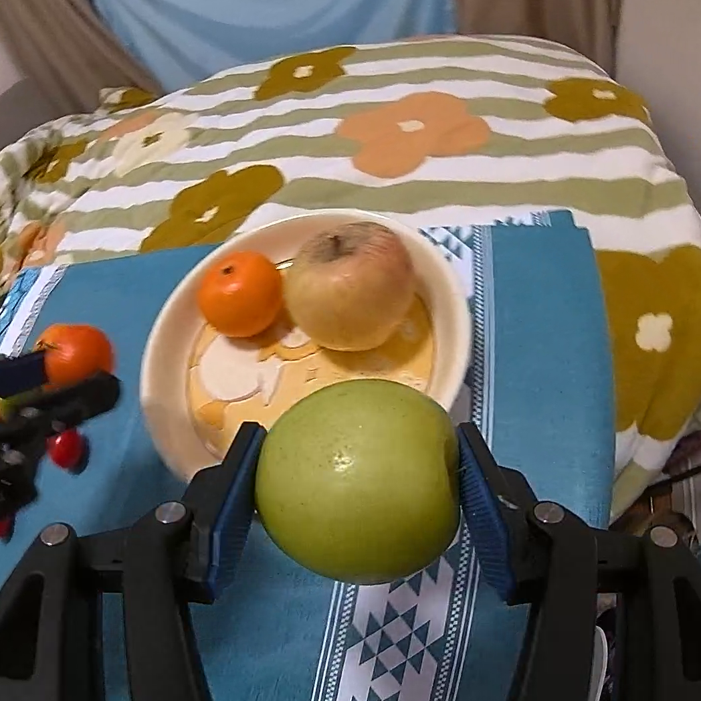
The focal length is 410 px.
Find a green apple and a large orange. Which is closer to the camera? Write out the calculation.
Green apple: pixel (356, 479), depth: about 8.9 cm
Large orange: pixel (238, 298), depth: about 23.6 cm
Compare the depths: 8.9 < 23.6
Closer to the camera: green apple
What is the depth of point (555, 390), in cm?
20.2
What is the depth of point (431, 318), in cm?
23.8
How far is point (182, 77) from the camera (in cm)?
133.4
